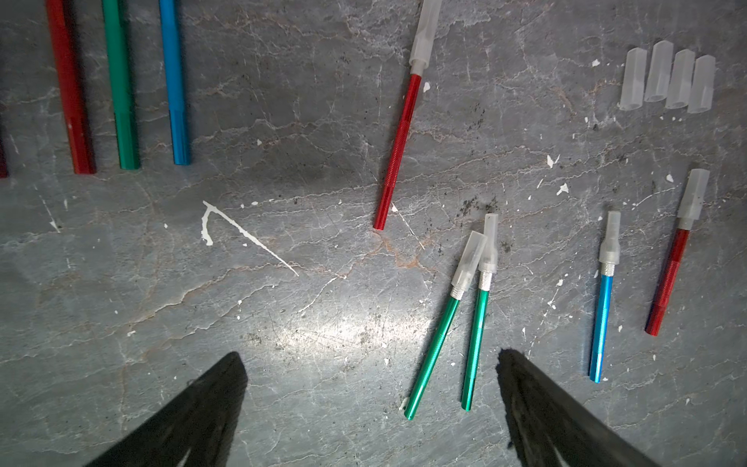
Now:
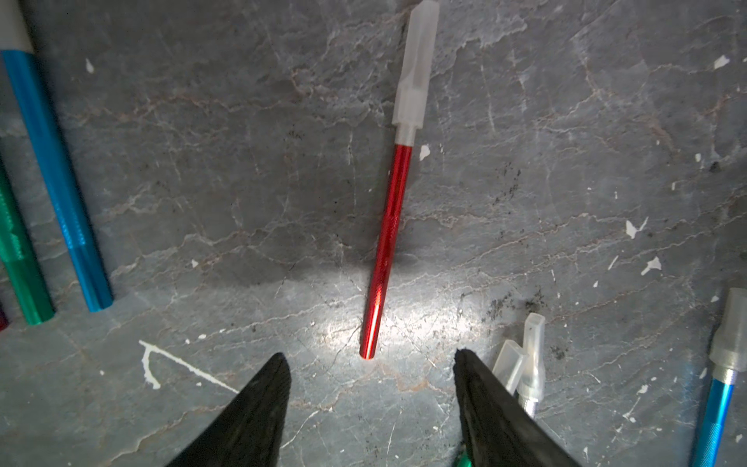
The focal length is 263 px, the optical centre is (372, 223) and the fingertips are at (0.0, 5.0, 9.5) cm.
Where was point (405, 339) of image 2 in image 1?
[404, 224]
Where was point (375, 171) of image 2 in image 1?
[394, 94]
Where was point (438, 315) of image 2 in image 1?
[428, 207]
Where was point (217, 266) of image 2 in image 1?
[275, 147]
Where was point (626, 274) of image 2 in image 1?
[547, 193]
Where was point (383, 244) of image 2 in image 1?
[397, 145]
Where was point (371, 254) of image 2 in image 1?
[387, 154]
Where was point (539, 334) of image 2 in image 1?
[495, 224]
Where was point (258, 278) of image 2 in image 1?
[304, 161]
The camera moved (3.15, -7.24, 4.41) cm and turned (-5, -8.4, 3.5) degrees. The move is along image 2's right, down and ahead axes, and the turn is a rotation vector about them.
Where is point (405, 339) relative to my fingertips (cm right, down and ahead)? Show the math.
Match in image 1: (404, 224)
Lens distortion: small
Without the rotation = (404, 224) rotated by (5, 8.4, -3.5) degrees = (444, 197)
Disparity in y = 197 - 339 = -142 px
Pixels from centre = 197 - 223 = -26 px
Depth = (focal length * move down - pixels from centre * move ahead) / disparity = (263 * (-7.24) - (-26) * 4.41) / (-142) = (-1904.12 - (-114.66)) / (-142) = -1789.46 / (-142) = 12.6 cm
Right of the camera ≈ 1.6 cm
Down from the camera ≈ 5.2 cm
Offset = (right, down, depth) - fingertips = (1.6, 5.2, 12.6) - (0.0, 5.0, 9.5) = (1.6, 0.2, 3.1) cm
Would closing now pinch that exact spot? no
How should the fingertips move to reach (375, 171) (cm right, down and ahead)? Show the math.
Match in image 1: (394, 94)
Lens distortion: small, but non-square pixels can throw off triangulation
Estimated depth ≈ 11.4 cm
Right of the camera ≈ 0.1 cm
Down from the camera ≈ -2.1 cm
Offset = (right, down, depth) - fingertips = (0.1, -2.1, 11.4) - (0.0, 5.0, 9.5) = (0.1, -7.1, 1.9) cm
Would closing now pinch that exact spot? no
